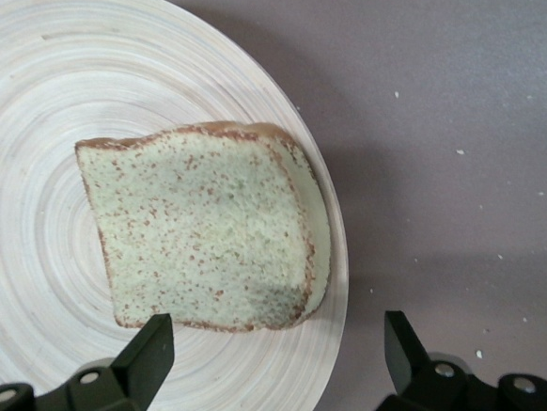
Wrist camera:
(1) lateral/vertical alignment correction for the plate at <56, 83>
Use inches. Count right and up as positive.
Solution: [-5, +5]
(2) Which one, up or down in the camera frame, makes the tool point straight at the bread at <202, 228>?
Solution: up
(3) Is the bread at <202, 228> to the gripper's left or to its right?
Solution: left
